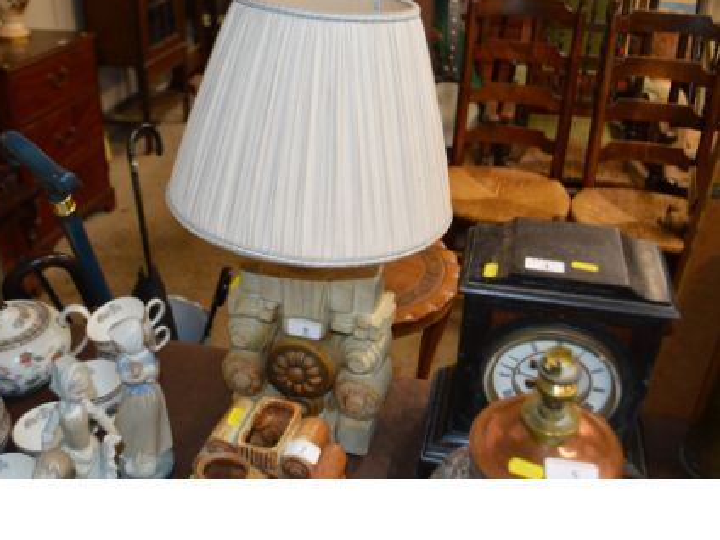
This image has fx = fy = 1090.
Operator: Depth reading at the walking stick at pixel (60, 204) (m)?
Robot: 1.57
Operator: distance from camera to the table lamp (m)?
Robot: 1.15
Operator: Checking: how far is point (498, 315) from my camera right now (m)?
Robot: 1.29
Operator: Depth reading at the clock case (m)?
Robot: 1.25
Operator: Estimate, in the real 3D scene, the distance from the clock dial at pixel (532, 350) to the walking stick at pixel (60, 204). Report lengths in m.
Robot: 0.71
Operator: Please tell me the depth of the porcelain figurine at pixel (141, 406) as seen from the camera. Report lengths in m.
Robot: 1.24
